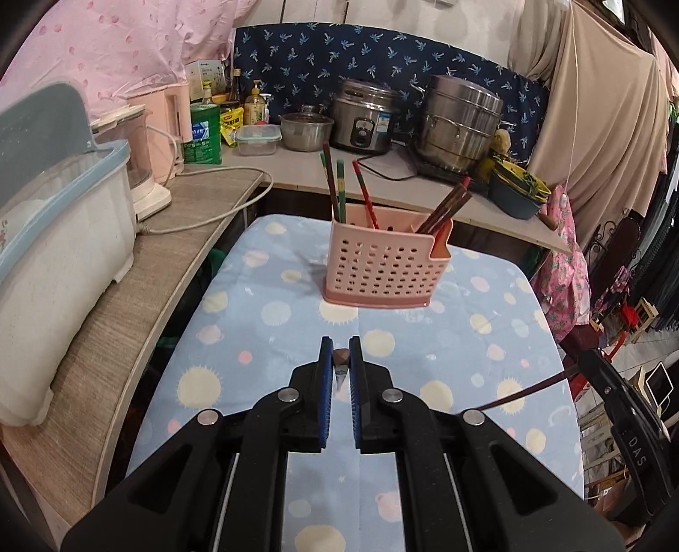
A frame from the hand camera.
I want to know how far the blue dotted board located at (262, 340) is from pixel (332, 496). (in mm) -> 228 mm
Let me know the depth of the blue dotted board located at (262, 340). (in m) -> 0.353 m
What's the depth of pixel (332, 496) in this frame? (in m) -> 0.216 m
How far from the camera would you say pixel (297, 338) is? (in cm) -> 36.5 cm
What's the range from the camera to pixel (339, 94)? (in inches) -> 30.1 in
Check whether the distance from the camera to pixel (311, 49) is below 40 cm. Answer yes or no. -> no
